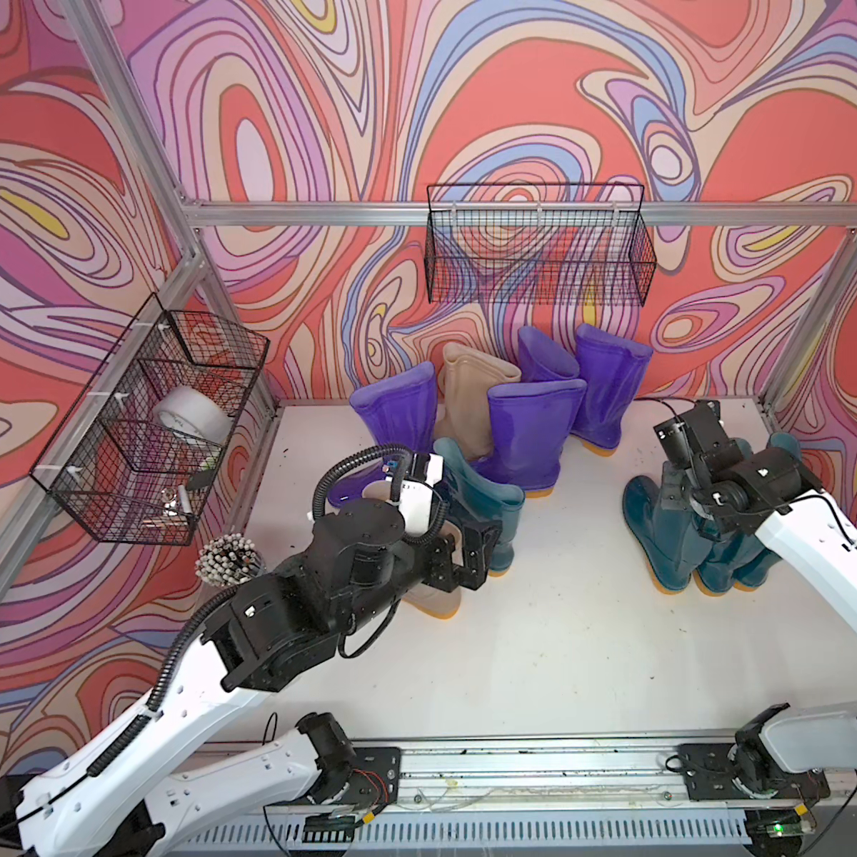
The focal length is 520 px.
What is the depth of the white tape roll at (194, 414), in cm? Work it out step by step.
Physical span ≈ 11.5 cm
Edges: (160, 397), (228, 431)
Apparent span = sqrt((228 - 160)^2 + (431 - 397)^2) = 76 px
Distance from the camera = focal length * physical span / apparent span = 520 * 11.5 / 76 = 78.7 cm
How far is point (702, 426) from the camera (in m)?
0.568
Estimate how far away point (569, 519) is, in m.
1.034
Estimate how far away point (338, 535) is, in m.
0.417
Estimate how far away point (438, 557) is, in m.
0.533
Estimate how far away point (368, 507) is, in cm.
45.3
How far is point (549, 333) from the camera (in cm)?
114.4
